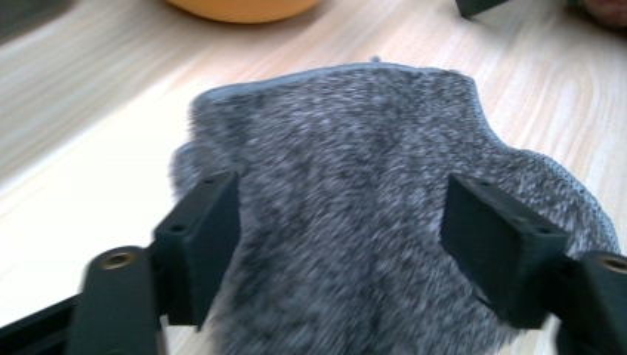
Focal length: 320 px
- range the grey cloth at 348,139 to the spot at 187,234 (metres): 0.088
- farther item, the grey cloth at 348,139 vs the spot at 90,98: spot at 90,98
- the spot at 343,61 depth from viewpoint (metres): 0.203
- closer to viewer the spot at 565,53 vs the spot at 456,324: spot at 456,324
- closer one (the spot at 459,102, the spot at 521,86): spot at 459,102
